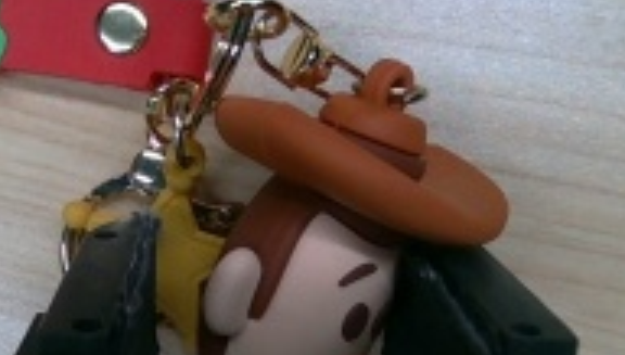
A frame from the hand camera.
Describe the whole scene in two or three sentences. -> A small cartoon figure with brown hair and an orange-brown hat sits between two dark gripper jaws. Gold-colored metal clasps, a yellow star-like charm and a red strap with a silver rivet are next to it. Everything is over a pale surface with a wood-grain look.
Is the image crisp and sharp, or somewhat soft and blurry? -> Somewhat soft and blurry
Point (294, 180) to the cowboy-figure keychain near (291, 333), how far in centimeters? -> approx. 1.7cm
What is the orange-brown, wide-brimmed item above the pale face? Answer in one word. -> Hat
